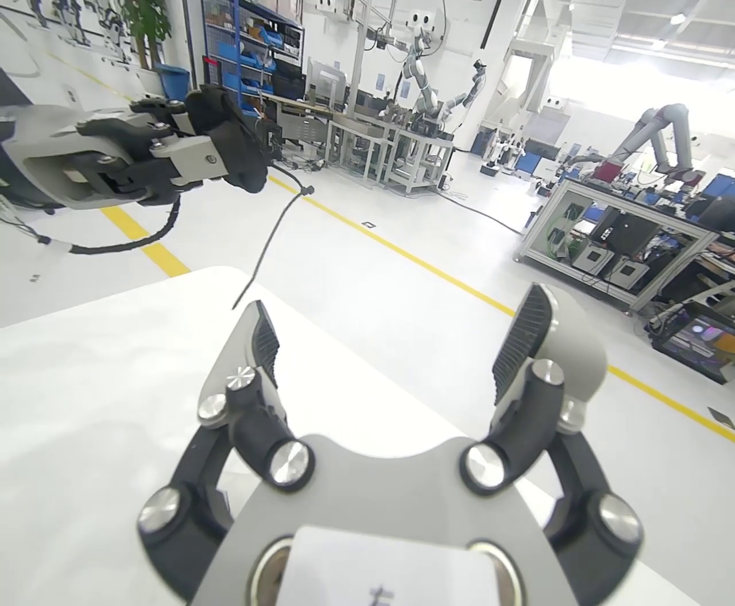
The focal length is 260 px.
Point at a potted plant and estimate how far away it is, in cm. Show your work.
Position in the image: (146, 18)
Opposite edges: (131, 35), (170, 27)
Apparent size = √((170 − 131)² + (35 − 27)²) = 40 px
Physical size ≈ 56.4 cm
Depth = focal length × physical size / apparent size = 260 × 56.4 / 40 = 366.6 cm
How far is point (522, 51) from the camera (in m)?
5.11
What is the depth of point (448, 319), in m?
1.79
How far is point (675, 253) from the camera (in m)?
2.27
